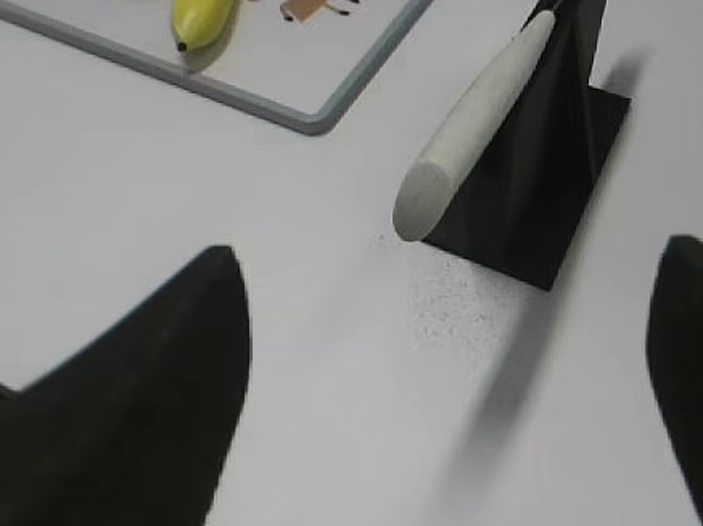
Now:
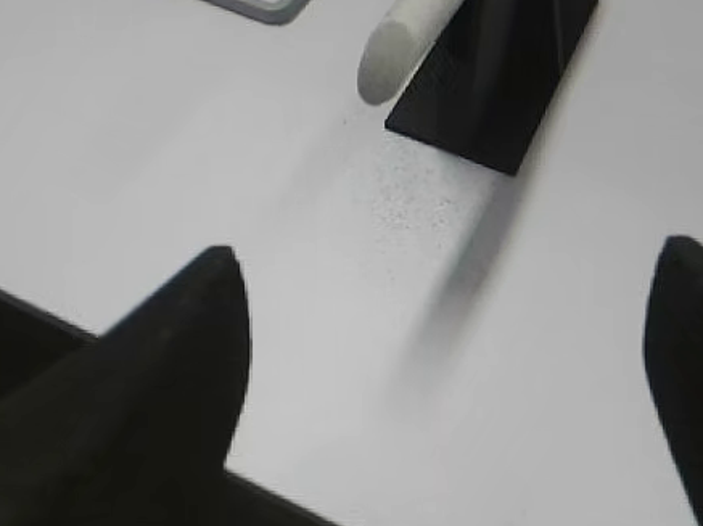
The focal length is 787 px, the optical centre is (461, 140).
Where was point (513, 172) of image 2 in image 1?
[548, 287]
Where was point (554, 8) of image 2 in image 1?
[585, 123]
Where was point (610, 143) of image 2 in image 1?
[645, 254]
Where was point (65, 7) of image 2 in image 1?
[112, 121]
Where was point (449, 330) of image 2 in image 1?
[485, 456]
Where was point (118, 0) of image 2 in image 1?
[163, 114]
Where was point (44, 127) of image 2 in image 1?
[89, 244]
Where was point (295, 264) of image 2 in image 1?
[330, 385]
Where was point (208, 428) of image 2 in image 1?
on the gripper
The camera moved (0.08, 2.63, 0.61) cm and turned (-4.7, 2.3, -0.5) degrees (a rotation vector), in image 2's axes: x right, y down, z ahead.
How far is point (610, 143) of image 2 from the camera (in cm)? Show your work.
Same point in image 1: (645, 254)
Lens distortion: small
Without the rotation = (645, 254) rotated by (4.7, -2.3, 0.5) degrees = (610, 189)
Shift in y = 189 − 143 = 46 px
Pixels from centre = 189 − 140 = 49 px
Depth = (focal length × move down − pixels from centre × move ahead) / shift = (787 × 2.63 − 49 × 0.61) / 46 = (2069.81 − 29.89) / 46 = 2039.92 / 46 = 44.3 cm
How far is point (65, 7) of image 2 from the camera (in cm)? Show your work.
Same point in image 1: (112, 121)
Lens distortion: small
Without the rotation = (112, 121) rotated by (4.7, -2.3, 0.5) degrees = (72, 52)
Shift in y = 52 − 7 = 45 px
Pixels from centre = 52 − 140 = -88 px
Depth = (focal length × move down − pixels from centre × move ahead) / shift = (787 × 2.63 − (-88) × 0.61) / 45 = (2069.81 − (-53.68)) / 45 = 2123.49 / 45 = 47.2 cm
